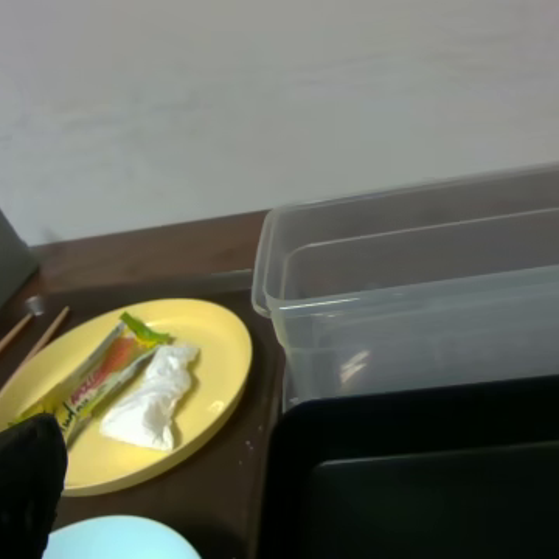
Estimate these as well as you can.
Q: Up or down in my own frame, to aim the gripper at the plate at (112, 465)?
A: Down.
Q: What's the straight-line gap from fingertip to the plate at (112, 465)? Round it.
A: Approximately 10 inches.
